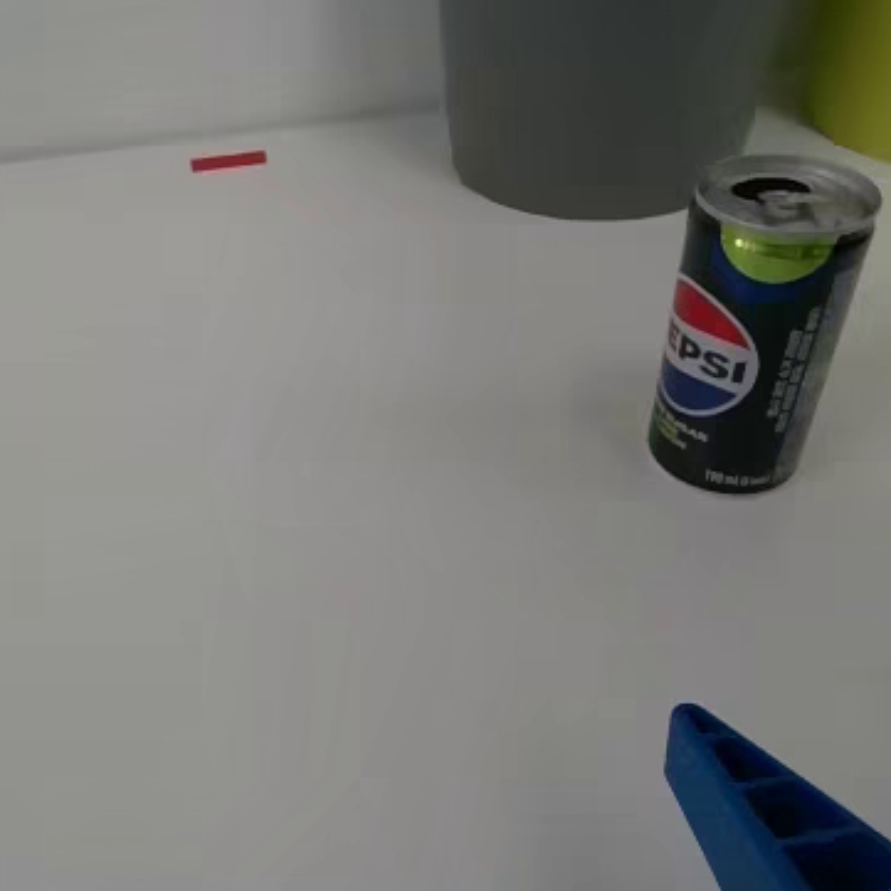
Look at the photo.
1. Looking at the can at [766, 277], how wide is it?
Looks like 51 mm.
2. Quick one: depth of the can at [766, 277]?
282 mm, roughly.
